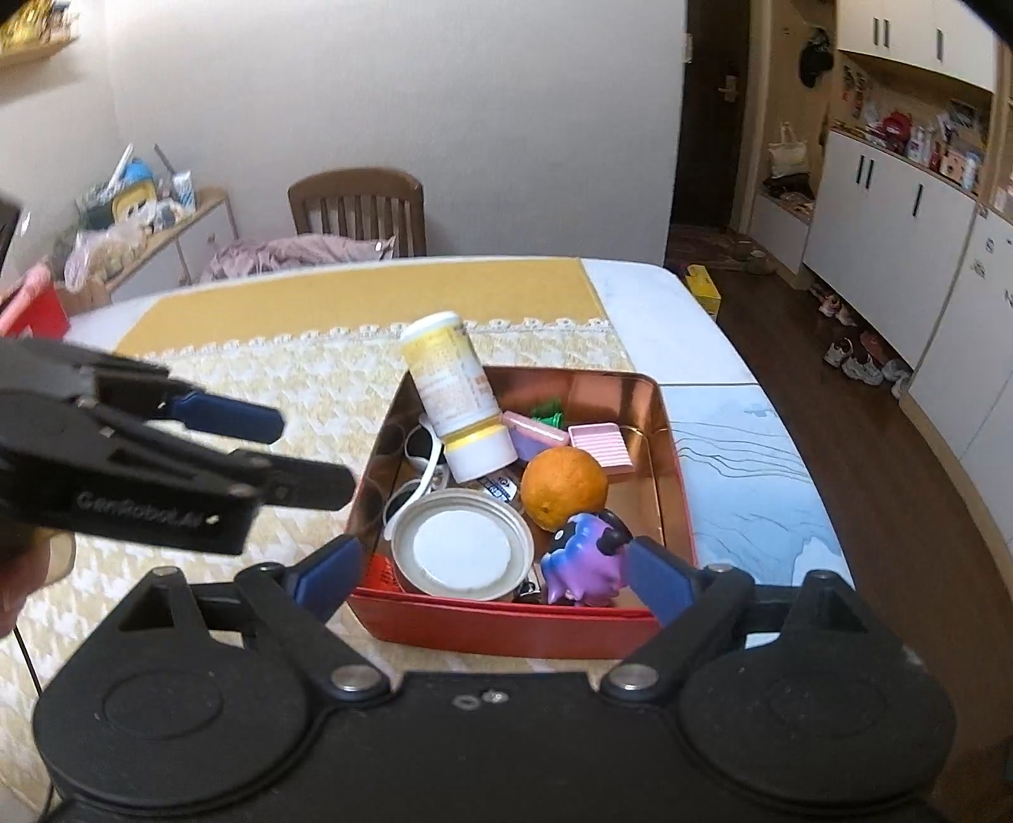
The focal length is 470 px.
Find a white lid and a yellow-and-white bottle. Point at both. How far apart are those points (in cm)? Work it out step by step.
White lid: pixel (461, 548), depth ≈ 24.7 cm
Yellow-and-white bottle: pixel (452, 393), depth ≈ 29.1 cm
Gap across the image ≈ 8.6 cm
Depth gap = 29.1 − 24.7 = 4.4 cm
Total distance = √(gap across the image² + depth gap²) = √(8.6² + 4.4²) = 9.7 cm
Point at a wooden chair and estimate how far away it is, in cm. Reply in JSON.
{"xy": [360, 209], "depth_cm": 112.5}
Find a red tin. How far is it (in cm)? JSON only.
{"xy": [506, 624], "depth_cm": 21.2}
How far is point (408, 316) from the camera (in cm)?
50.7
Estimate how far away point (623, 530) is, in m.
0.229
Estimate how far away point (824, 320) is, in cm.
193.0
